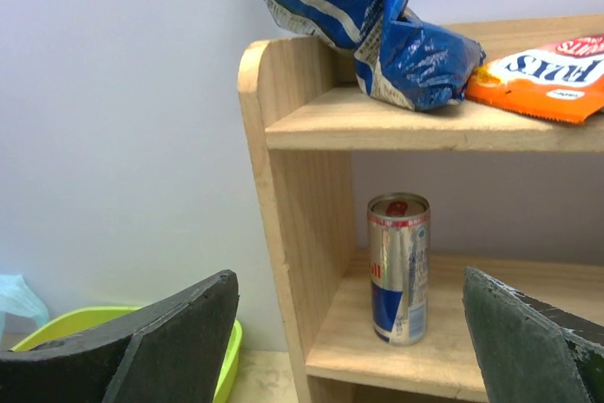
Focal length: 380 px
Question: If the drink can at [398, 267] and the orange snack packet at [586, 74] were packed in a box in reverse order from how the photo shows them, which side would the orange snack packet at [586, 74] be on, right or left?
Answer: left

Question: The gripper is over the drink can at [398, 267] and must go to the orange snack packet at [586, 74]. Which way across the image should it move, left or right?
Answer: right

